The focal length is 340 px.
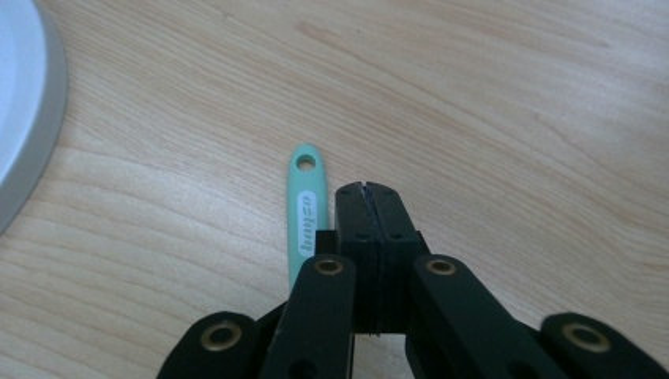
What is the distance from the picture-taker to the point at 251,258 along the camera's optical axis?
125mm

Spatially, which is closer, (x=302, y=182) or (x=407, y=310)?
(x=407, y=310)

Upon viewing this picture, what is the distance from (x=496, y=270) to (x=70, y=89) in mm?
191

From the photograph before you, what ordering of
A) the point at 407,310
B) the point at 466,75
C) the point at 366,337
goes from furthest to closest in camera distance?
the point at 466,75 → the point at 366,337 → the point at 407,310

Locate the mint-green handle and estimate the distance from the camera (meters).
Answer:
[306, 207], 0.128 meters

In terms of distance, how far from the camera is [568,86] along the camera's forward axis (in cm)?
15.9

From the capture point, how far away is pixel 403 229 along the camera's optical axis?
8.2 cm

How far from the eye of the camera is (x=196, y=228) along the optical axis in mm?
128

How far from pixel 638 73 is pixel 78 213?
254mm

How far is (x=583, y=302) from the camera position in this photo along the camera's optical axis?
12.4 cm

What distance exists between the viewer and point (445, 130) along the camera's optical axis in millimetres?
147

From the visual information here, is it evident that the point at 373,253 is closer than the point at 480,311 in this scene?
No

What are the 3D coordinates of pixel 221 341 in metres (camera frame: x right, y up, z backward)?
(-0.018, -0.025, -0.056)

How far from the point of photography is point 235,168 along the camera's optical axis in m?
0.137

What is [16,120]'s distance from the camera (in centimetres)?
12.9

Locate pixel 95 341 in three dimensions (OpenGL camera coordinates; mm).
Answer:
(-79, -51, -113)

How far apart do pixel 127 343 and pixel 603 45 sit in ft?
0.800

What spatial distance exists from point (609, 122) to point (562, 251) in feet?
0.226
